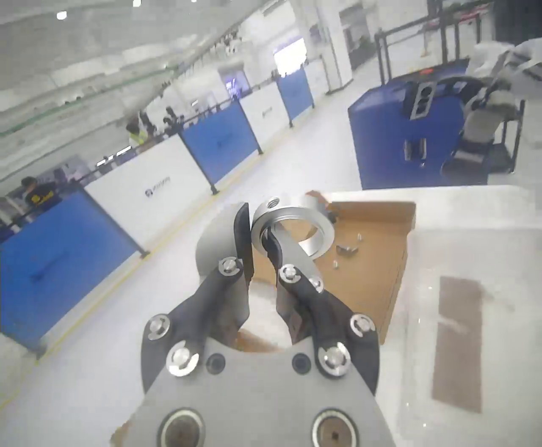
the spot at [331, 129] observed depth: 356 centimetres
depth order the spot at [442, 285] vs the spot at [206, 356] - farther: The spot at [442, 285]
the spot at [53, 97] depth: 324 centimetres
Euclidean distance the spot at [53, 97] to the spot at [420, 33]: 657 centimetres
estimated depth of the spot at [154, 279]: 217 centimetres
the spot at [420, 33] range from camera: 317 centimetres
